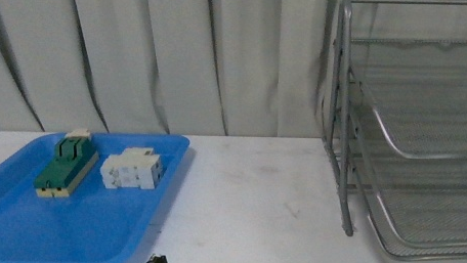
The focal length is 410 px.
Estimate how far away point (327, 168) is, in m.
0.671
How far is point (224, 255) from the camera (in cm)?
48.3
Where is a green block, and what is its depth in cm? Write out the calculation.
Position in the image: (65, 164)
Edge pixels: (53, 156), (82, 179)
Apparent size = √((82 − 53)² + (179 − 156)²) = 37 px
Actual size ≈ 5.6 cm
Distance from the camera = focal length × actual size / apparent size = 410 × 5.6 / 37 = 62.1 cm
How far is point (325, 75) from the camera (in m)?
0.674
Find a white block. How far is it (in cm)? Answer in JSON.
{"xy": [131, 168], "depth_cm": 56.5}
